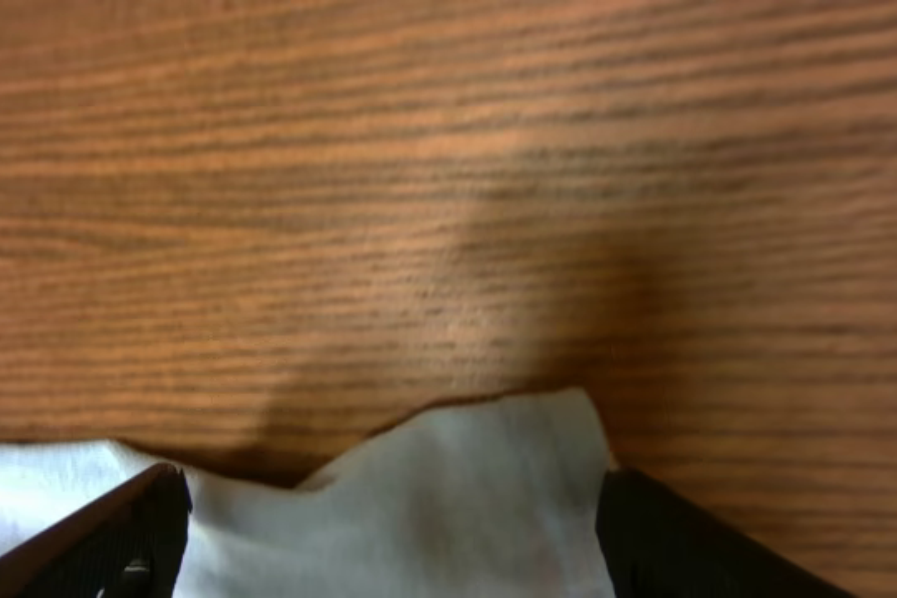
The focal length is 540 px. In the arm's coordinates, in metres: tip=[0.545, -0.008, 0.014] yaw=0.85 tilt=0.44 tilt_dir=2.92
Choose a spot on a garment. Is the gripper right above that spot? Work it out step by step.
Garment: at (447, 514)
Going straight down, the gripper lands at: (410, 460)
Offset right in the picture ≈ 0.008 m
Offset up in the picture ≈ -0.010 m
Picture right, in the arm's axes = (cos(yaw), sin(yaw)) = (cos(0.85), sin(0.85)) = (0.660, 0.751)
Picture up, in the arm's axes = (-sin(yaw), cos(yaw)) = (-0.751, 0.660)
Move = offset right * picture right + offset up * picture up = 0.008 * (0.660, 0.751) + (-0.010) * (-0.751, 0.660) = (0.013, -0.001) m
Target = tip + move = (0.545, -0.008) + (0.013, -0.001) = (0.558, -0.009) m
Length of the move = sqrt(0.013^2 + (-0.001)^2) = 0.013 m
Lined up (within 0.02 m)? 0.013 < 0.02, so yes
